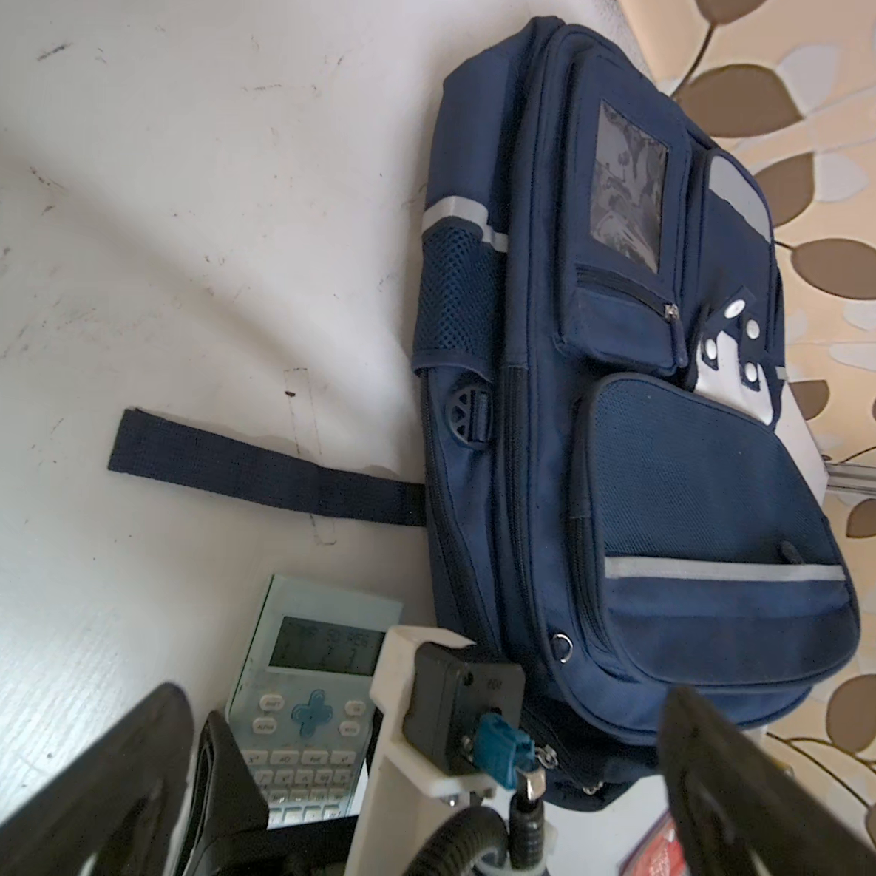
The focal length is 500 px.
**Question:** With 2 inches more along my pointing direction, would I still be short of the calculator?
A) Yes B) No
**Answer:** A) Yes

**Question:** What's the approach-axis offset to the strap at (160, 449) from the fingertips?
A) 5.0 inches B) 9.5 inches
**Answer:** A) 5.0 inches

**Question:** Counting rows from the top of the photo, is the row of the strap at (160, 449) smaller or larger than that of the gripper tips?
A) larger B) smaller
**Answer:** B) smaller

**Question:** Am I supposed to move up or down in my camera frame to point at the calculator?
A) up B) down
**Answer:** B) down

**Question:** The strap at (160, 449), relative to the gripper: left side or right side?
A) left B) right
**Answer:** A) left

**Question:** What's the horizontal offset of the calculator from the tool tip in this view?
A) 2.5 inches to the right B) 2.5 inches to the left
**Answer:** B) 2.5 inches to the left

